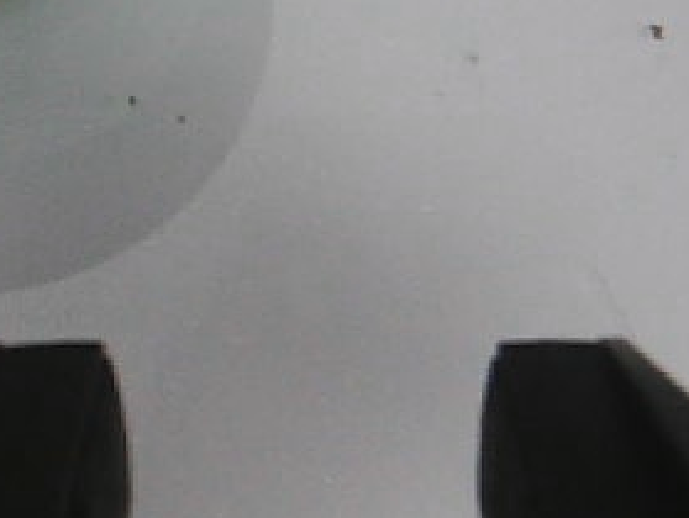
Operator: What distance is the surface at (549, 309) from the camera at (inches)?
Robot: ~10.9 in.
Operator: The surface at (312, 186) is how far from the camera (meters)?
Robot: ~0.280 m.
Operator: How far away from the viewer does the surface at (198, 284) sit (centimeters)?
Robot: ~27.6 cm.
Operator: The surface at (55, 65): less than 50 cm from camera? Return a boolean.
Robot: True
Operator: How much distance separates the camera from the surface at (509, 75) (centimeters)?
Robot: ~28.5 cm.
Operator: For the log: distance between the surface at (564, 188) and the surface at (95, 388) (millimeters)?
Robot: ~192 mm.
